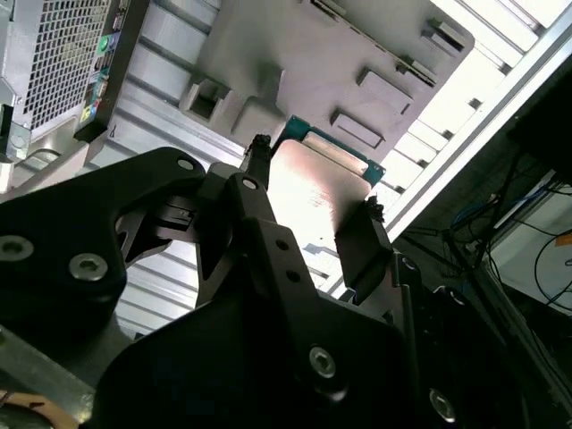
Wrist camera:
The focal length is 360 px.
How far is the cpu @ (313, 191) located from the spot at (302, 114)?
(A) 0.68 m (B) 0.40 m (C) 0.24 m
=> (C)
depth from camera for the cpu @ (313, 191)
(A) 0.08 m (B) 0.14 m
=> (B)
How far into the scene is the spot at (302, 114), counting from the camera?
(A) 0.52 m (B) 0.36 m
=> (B)
